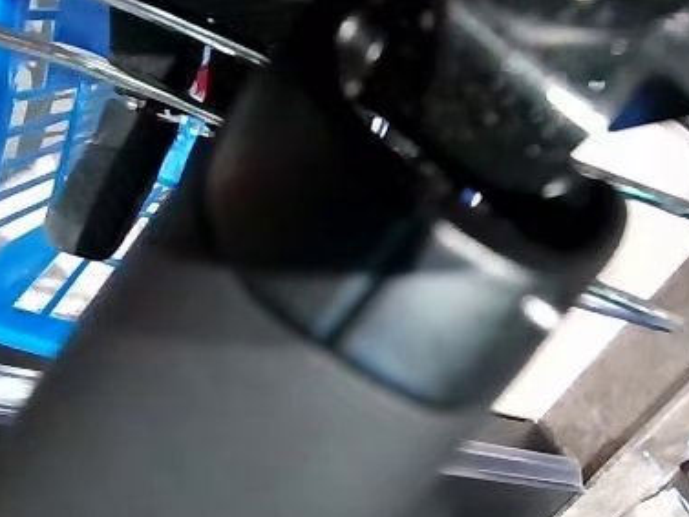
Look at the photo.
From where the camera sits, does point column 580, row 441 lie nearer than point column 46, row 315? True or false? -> False
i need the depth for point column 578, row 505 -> 89.3 cm
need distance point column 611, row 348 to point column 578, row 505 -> 26.2 cm
